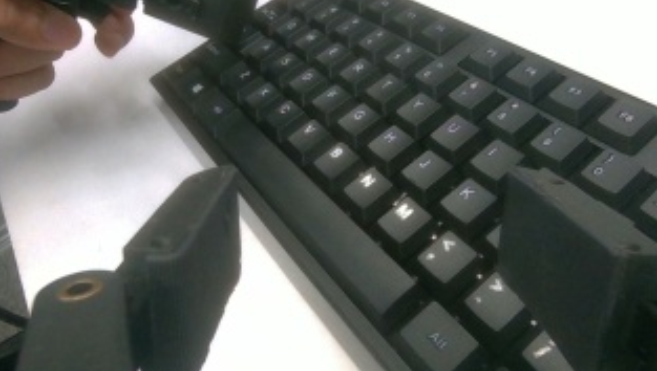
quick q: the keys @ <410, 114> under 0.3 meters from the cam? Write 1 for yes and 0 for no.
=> 1
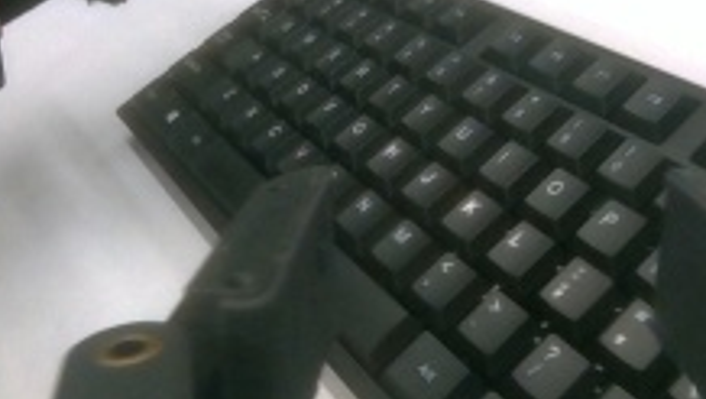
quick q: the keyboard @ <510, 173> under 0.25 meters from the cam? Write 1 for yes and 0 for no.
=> 1
